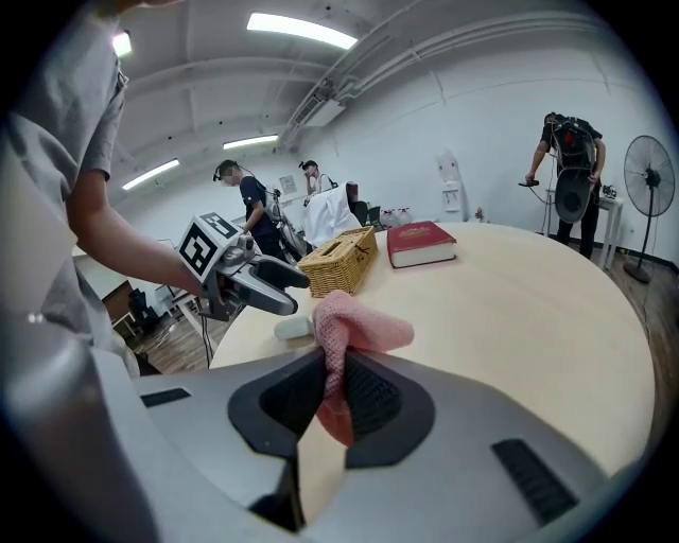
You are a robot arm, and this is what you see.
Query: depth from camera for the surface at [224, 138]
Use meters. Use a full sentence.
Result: The surface at [224, 138] has a depth from the camera of 2.495 meters.
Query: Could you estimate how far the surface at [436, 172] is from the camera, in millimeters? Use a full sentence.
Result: The estimated depth of the surface at [436, 172] from the camera is 2126 millimeters.
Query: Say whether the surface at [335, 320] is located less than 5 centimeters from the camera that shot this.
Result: no
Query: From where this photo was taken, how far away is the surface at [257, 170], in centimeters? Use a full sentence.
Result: In this image, the depth of the surface at [257, 170] is roughly 373.9 centimeters.
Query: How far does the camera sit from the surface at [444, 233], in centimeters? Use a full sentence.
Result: The estimated depth of the surface at [444, 233] from the camera is 40.8 centimeters.
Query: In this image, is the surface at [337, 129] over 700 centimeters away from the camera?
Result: no
